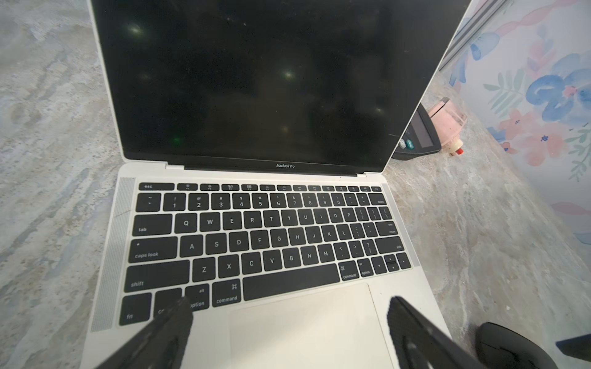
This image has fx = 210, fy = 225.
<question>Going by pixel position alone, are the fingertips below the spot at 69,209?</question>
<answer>yes</answer>
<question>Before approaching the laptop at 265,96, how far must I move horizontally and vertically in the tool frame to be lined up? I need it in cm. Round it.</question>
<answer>left by 2 cm, up by 7 cm</answer>
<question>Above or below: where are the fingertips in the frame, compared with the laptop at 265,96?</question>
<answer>below</answer>
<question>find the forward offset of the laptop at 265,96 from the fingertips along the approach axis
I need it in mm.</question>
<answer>132 mm</answer>
